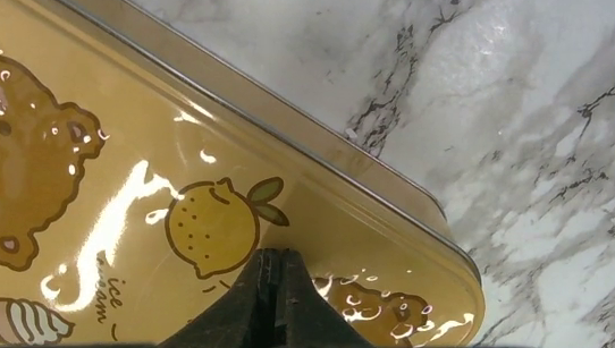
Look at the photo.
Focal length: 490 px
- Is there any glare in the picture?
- Yes, there are bright white reflections on the shiny surface at the lower left.
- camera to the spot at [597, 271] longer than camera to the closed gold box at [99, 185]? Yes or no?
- yes
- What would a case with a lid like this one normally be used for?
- It would normally be used for storing and carrying small items.
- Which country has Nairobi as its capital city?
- Nairobi is the capital city of Kenya.
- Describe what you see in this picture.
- A shiny golden-yellow case decorated with cartoon drawings, including a lemon and bears, sits on a white and grey marble-patterned surface, with a dark gripper at the bottom edge.
